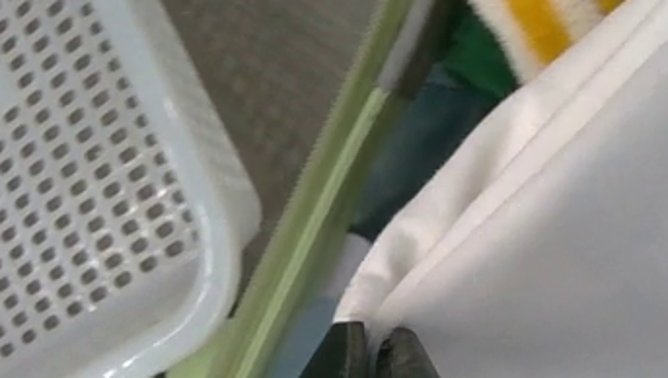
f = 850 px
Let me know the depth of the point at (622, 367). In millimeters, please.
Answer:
141 mm
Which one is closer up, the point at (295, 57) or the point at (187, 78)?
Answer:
the point at (187, 78)
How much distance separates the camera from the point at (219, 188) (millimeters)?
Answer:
258 mm
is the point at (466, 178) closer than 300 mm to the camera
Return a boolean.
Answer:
true
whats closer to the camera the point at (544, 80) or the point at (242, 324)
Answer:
the point at (544, 80)
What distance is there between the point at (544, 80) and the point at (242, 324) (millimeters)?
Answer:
128 mm
